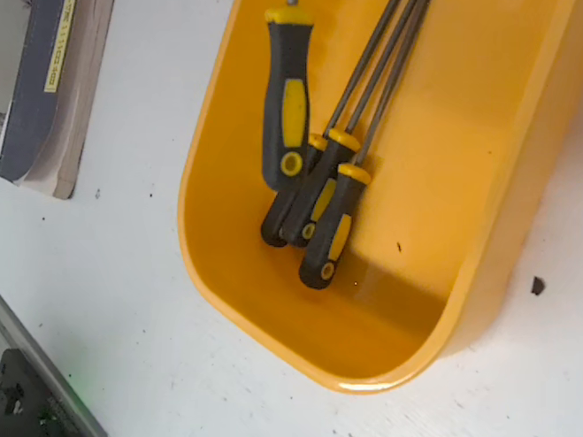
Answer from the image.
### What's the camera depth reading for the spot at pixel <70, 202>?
49.1 cm

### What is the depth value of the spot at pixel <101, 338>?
43.9 cm

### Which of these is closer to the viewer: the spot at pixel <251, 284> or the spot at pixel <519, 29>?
The spot at pixel <519, 29>

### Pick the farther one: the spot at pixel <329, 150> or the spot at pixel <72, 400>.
The spot at pixel <72, 400>

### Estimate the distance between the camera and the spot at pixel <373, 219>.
29.6 cm

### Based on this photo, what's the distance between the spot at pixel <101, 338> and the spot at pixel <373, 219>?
24.3 cm

